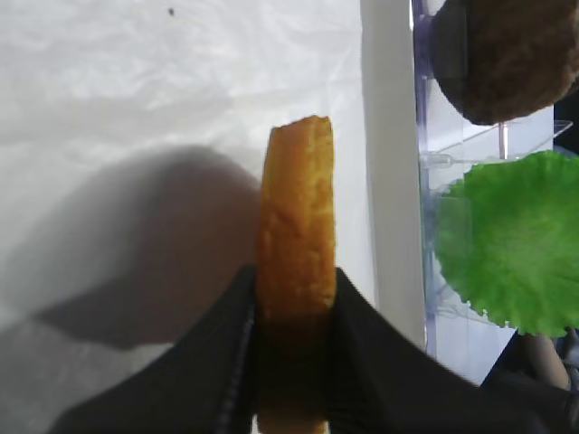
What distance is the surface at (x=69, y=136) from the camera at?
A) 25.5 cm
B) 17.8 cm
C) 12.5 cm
C)
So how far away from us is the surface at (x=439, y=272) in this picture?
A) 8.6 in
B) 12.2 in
B)
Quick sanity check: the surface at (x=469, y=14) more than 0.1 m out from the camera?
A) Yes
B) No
A)
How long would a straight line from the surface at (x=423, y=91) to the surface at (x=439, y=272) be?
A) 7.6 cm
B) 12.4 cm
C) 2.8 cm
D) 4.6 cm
B)
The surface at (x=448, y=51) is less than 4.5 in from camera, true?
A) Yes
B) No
B)
